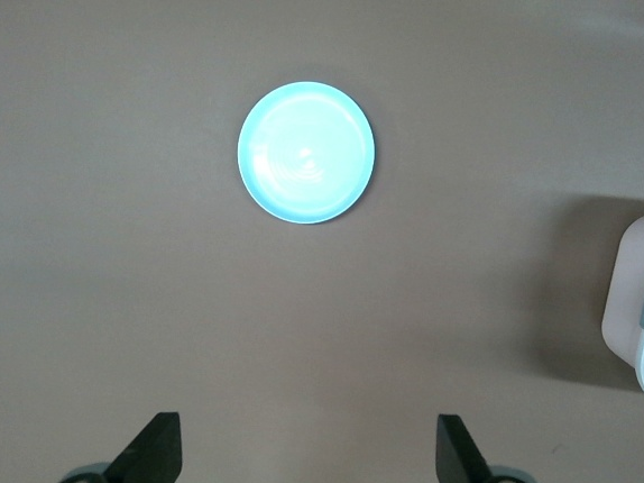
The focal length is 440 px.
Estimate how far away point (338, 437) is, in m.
0.649
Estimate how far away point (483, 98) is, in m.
0.568
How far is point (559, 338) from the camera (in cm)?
59.9
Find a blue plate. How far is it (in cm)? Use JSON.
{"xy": [305, 146], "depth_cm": 59.2}
